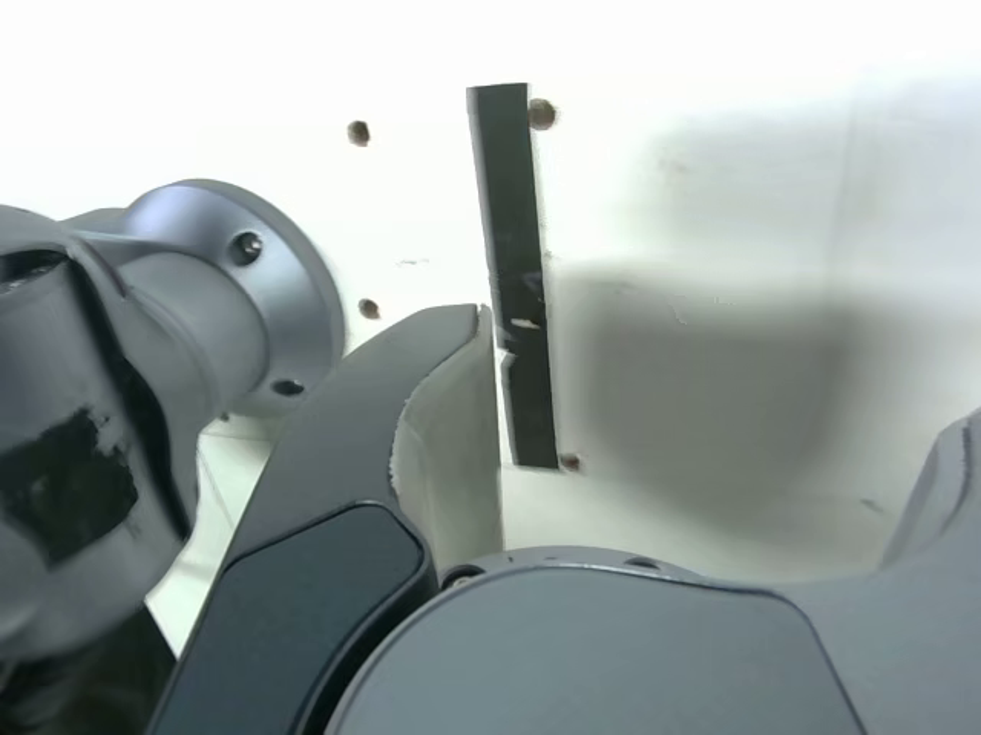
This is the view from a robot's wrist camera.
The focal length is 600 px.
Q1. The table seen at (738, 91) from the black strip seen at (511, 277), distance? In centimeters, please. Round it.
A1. 9 cm.

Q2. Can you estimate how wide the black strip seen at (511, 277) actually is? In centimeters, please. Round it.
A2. 2 cm.

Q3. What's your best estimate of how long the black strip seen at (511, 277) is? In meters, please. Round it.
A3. 0.15 m.

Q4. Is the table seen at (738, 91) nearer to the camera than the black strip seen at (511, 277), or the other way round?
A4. The table.

